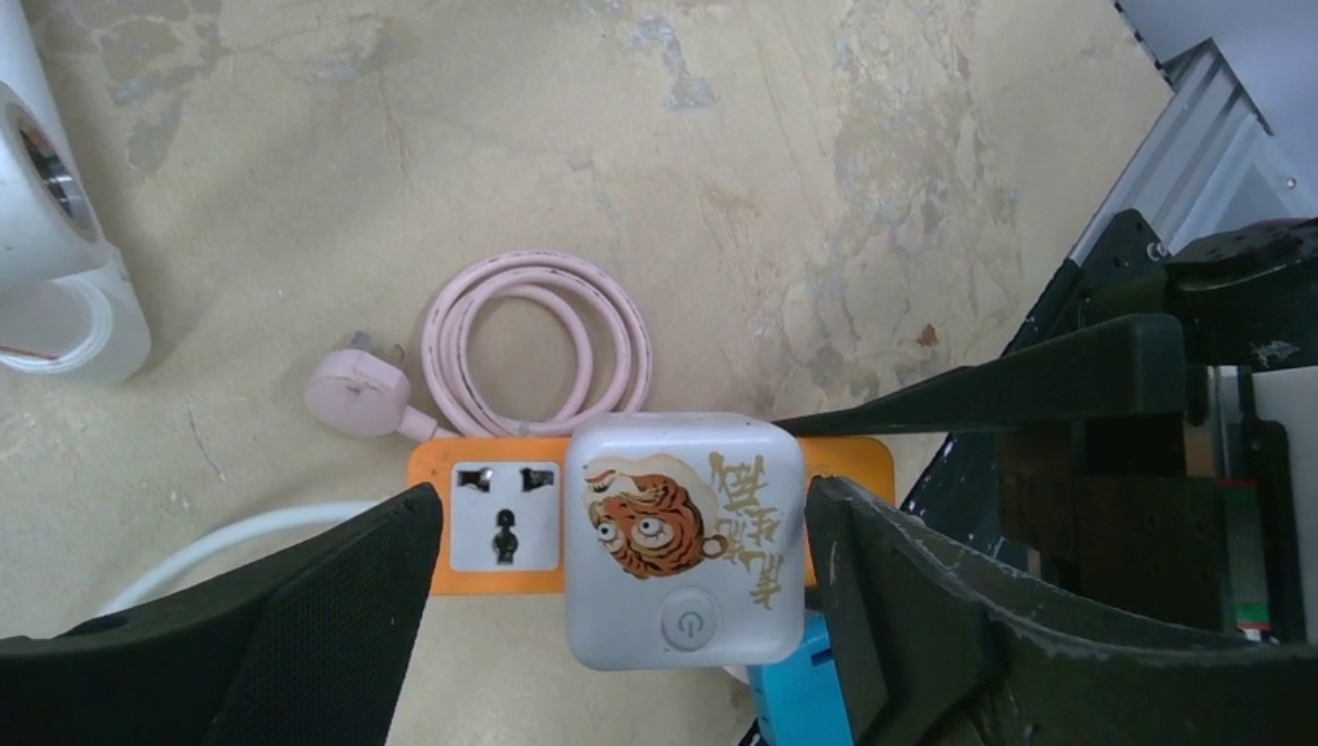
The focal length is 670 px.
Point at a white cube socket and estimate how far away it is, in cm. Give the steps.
Position in the image: (684, 488)
Edges: (566, 541), (802, 541)
Size in pixels = 802 - 566 = 236 px
Physical size ≈ 5.3 cm
Distance from the camera = focal length · physical size / size in pixels = 670 · 5.3 / 236 = 15.0 cm
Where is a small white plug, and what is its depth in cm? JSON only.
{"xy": [359, 389], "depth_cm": 24.8}
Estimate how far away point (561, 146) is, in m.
0.33
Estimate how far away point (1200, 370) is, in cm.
14.5
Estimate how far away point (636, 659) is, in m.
0.15
